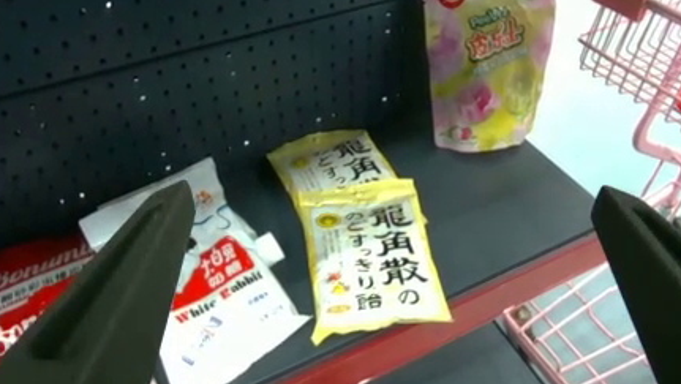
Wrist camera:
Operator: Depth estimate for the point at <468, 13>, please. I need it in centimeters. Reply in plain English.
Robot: The point at <468, 13> lies at roughly 60.4 cm from the camera.
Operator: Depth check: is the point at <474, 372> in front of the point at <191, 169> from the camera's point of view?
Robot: No
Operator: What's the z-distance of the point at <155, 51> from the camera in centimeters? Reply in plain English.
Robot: Along the camera's viewing axis, the point at <155, 51> is 53.4 cm out.
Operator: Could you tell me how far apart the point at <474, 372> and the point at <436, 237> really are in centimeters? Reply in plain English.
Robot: From the point at <474, 372> to the point at <436, 237> it is 39.5 cm.
